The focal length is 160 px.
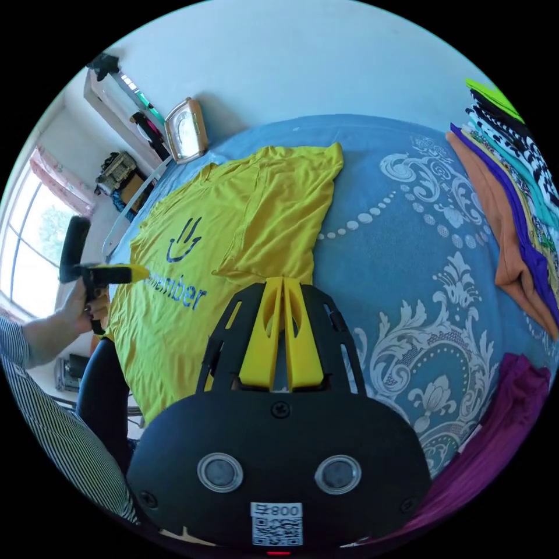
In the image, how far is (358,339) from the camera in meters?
0.20

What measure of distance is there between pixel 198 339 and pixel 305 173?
1.519 ft

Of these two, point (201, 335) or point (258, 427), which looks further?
point (201, 335)

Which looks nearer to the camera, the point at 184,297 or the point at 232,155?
the point at 184,297

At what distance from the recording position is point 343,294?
23.3 cm

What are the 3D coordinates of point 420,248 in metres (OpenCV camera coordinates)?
(0.230, -0.058, 0.209)

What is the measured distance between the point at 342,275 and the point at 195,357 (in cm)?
30.6

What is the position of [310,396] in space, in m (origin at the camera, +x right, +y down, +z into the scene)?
(0.010, 0.040, 0.049)

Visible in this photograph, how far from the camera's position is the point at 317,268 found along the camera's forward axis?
0.27 m

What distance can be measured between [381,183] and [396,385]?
15.08 inches

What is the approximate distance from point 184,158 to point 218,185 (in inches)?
40.96

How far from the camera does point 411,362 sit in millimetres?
161

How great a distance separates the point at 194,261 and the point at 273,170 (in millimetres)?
337

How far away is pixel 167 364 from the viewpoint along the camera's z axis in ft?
0.94

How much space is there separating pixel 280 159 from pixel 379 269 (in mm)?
436

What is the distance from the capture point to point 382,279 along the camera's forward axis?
0.22m

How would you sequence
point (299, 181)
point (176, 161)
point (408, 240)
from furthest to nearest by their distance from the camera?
point (176, 161) > point (299, 181) > point (408, 240)

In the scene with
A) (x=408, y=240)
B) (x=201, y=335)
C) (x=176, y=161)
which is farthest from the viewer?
(x=176, y=161)

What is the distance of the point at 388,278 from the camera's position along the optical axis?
215mm

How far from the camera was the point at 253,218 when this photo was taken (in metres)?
0.34

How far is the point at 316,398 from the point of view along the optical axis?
0.158ft

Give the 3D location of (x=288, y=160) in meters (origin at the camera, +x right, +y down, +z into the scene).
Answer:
(0.021, -0.370, 0.408)

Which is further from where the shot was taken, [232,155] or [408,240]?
[232,155]
